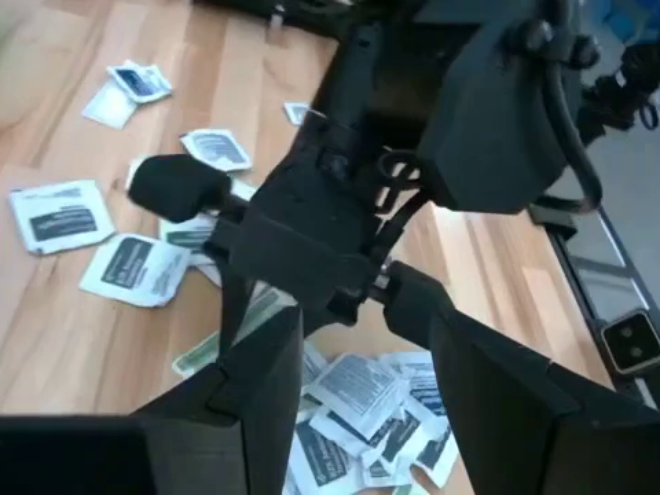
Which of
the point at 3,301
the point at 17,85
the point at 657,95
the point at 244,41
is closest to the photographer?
the point at 3,301

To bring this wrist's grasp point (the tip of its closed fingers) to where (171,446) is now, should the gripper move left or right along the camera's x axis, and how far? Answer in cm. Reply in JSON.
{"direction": "left", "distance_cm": 2.3}

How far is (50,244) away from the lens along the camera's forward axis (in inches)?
11.21

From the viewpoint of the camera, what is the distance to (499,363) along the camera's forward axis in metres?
0.07

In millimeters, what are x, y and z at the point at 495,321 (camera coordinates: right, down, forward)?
(140, 62, 375)

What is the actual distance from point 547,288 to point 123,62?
17.97 inches

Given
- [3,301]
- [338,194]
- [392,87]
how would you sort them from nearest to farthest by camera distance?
1. [392,87]
2. [338,194]
3. [3,301]

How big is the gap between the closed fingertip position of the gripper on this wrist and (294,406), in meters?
0.03

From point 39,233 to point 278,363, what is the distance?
27.9cm

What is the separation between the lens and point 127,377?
0.25 m

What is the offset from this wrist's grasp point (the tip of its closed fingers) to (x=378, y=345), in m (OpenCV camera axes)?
(0.026, 0.051, 0.214)

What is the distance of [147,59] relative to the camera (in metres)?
0.43

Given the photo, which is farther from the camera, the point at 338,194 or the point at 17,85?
the point at 17,85

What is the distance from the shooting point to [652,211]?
7.430 feet

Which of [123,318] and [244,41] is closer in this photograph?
[123,318]

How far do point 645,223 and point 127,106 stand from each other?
97.55 inches

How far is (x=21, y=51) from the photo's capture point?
383mm

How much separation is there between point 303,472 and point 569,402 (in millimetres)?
220

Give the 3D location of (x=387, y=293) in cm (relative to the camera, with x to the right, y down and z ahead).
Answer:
(3.1, 2.5, 24.6)

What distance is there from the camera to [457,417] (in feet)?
0.29

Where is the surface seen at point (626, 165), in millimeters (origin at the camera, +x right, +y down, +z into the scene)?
(1660, -458, 2481)

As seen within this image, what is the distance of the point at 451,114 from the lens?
0.474 feet

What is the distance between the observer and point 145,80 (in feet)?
1.34

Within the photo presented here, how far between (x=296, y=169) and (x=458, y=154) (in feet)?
0.25

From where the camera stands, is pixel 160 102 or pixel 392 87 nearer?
pixel 392 87

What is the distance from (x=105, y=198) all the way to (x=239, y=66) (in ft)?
0.76

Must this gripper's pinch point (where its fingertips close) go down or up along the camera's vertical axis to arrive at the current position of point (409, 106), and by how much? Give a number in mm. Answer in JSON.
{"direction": "up", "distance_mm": 73}
